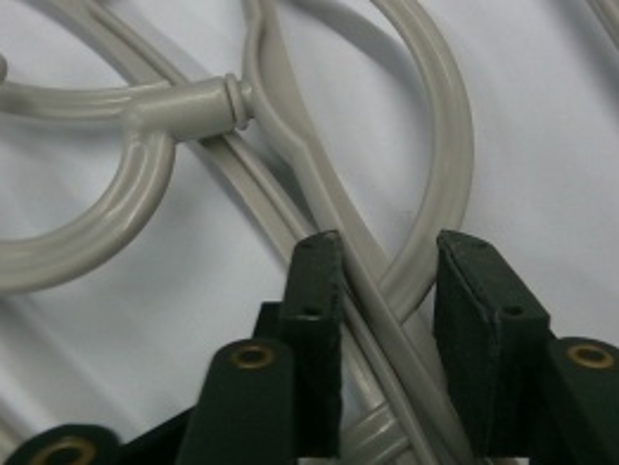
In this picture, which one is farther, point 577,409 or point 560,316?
point 560,316

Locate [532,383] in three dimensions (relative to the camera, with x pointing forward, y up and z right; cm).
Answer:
(7.2, -2.2, 3.2)

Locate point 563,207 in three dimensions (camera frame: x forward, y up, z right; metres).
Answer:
(0.127, 0.006, 0.064)

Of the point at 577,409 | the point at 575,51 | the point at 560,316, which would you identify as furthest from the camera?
the point at 575,51

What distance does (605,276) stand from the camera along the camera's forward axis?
0.119 m

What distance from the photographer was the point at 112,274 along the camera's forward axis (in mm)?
135

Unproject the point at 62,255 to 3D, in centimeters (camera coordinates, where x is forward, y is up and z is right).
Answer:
(9.9, -0.4, -4.6)

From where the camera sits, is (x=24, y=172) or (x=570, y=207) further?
(x=24, y=172)

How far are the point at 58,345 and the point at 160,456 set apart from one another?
76 millimetres

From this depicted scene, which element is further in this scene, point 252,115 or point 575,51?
point 575,51

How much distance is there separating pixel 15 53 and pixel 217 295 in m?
0.105

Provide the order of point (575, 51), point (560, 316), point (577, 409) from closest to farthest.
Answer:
point (577, 409)
point (560, 316)
point (575, 51)

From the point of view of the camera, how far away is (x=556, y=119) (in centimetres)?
13.6

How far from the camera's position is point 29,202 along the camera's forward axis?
146mm

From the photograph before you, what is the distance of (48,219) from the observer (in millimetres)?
143

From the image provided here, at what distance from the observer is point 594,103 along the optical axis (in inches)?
5.38

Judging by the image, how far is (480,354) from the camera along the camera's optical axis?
75 mm

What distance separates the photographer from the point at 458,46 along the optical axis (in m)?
0.149

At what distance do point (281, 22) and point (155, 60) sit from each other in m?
0.041

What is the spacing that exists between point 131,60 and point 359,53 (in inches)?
2.53

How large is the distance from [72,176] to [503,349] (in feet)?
0.409

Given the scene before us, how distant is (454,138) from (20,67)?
134 millimetres

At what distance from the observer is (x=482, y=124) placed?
138mm
